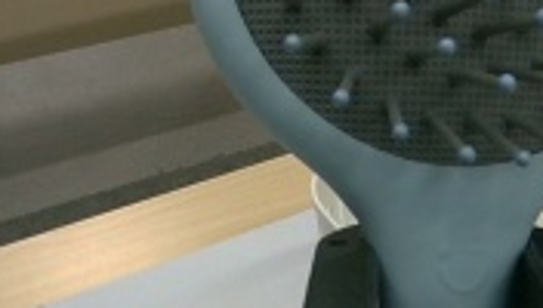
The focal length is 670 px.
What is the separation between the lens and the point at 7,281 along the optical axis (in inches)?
16.84

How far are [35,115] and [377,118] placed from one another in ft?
6.864

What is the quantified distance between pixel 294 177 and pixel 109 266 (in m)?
0.140

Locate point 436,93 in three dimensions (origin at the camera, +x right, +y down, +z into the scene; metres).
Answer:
(0.020, -0.007, 0.080)

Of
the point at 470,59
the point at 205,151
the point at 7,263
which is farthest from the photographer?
the point at 205,151

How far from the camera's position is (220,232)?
1.455ft

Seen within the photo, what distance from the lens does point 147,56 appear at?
2345 mm

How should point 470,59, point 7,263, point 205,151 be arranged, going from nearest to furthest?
point 470,59 → point 7,263 → point 205,151

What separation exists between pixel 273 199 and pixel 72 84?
73.06 inches

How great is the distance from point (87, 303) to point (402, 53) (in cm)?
32.4

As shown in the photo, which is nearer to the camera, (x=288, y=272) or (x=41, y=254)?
(x=288, y=272)

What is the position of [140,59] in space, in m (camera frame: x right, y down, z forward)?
(-0.407, -0.295, 2.318)

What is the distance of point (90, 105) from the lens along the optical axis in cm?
208.2

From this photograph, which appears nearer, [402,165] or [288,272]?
[402,165]

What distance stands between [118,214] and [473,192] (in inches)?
16.41

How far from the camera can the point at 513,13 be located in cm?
8.0

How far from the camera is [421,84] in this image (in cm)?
8.1

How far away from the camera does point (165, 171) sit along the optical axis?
1.743 metres

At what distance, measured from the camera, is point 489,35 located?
0.079 m

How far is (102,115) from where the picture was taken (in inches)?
79.77

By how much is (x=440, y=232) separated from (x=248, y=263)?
12.04 inches

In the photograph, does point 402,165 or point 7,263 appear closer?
point 402,165

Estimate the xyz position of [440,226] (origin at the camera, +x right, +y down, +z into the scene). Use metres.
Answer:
(0.021, 0.009, 0.081)
